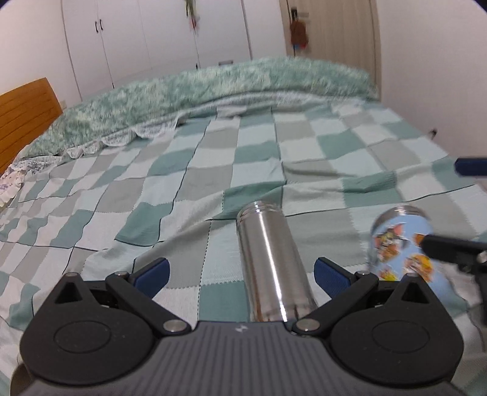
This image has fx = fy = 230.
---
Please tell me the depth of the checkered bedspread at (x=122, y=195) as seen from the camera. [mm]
approximately 438 millimetres
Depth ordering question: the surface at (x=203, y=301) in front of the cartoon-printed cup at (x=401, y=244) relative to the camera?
no
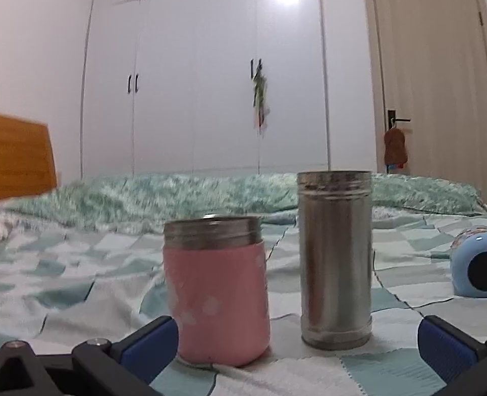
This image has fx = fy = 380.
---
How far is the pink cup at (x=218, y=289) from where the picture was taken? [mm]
approximately 261 millimetres
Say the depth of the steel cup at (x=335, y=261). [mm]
approximately 287 millimetres
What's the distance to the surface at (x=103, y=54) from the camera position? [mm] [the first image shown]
approximately 1479 millimetres
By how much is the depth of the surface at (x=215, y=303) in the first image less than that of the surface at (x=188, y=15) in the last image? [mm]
2203 millimetres
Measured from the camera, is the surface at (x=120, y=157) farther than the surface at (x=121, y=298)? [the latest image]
yes
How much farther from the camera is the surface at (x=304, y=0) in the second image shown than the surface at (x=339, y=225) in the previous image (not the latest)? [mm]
2018 millimetres
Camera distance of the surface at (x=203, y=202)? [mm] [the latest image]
approximately 1242 millimetres
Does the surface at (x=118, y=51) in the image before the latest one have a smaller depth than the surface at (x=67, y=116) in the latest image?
yes
